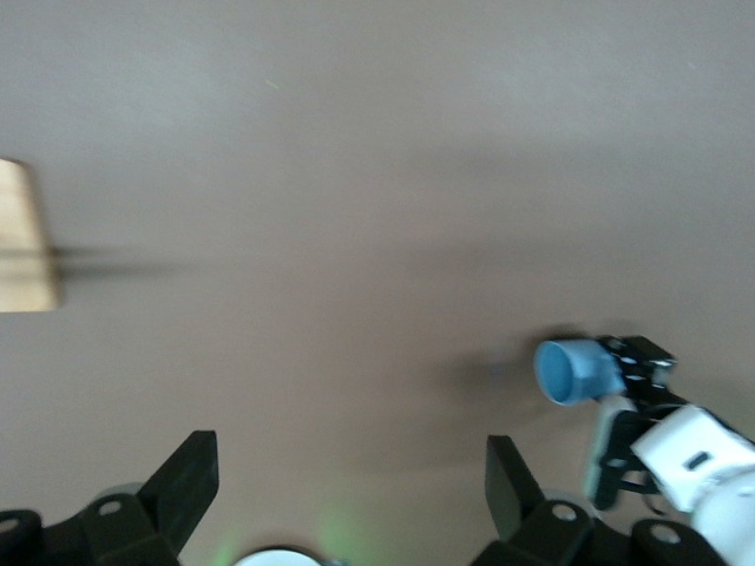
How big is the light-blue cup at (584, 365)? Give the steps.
True size ~ 8.8 cm
Edge pixels: (538, 378), (612, 358)
Size in the image = sqrt((612 - 538)**2 + (378 - 358)**2) = 77 px
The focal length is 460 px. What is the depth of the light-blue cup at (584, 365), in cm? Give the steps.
Depth = focal length * true size / size in the image = 460 * 8.8 / 77 = 52.6 cm
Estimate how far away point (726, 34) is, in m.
0.489
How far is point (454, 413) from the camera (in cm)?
61.6
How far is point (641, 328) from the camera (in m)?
0.604
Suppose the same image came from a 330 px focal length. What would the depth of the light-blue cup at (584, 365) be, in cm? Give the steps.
Depth = focal length * true size / size in the image = 330 * 8.8 / 77 = 37.7 cm
